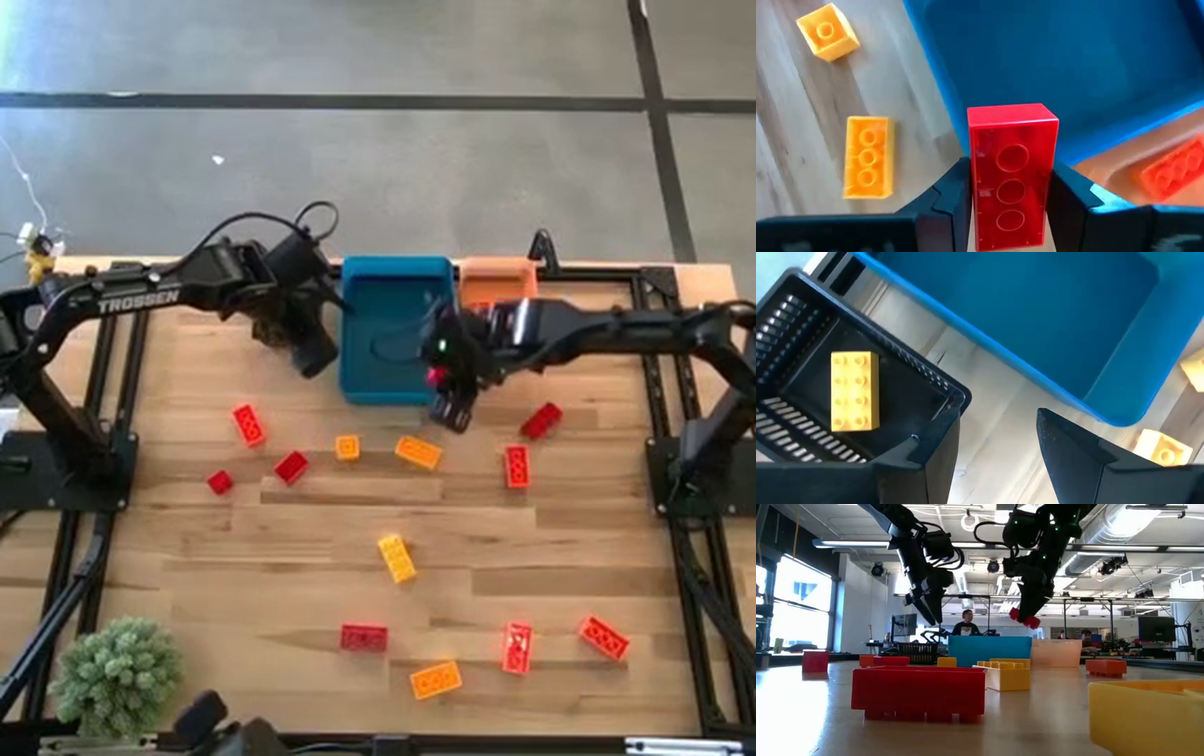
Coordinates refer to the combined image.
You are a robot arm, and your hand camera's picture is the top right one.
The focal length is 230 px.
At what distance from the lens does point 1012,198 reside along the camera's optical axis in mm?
90

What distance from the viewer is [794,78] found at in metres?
0.207

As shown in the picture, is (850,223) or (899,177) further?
(899,177)

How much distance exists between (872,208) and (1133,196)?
240 mm

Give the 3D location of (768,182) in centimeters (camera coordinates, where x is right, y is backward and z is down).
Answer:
(-18.3, -20.0, 4.8)

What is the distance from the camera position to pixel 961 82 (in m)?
0.215

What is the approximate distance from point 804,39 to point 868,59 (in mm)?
61

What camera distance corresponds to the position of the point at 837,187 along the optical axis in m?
0.203

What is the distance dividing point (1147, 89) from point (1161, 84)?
1.6 centimetres

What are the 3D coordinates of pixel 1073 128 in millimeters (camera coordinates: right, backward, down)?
(88, -215, 3)

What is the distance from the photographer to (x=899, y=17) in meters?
0.217

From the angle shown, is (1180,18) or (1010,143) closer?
(1010,143)

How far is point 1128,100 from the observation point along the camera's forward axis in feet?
0.722

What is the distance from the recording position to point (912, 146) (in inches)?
8.23

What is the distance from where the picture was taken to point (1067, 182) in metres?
0.076

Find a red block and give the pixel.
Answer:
[1171, 172]

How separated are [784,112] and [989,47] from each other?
0.193 metres

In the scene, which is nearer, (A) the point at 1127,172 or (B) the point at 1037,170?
(B) the point at 1037,170
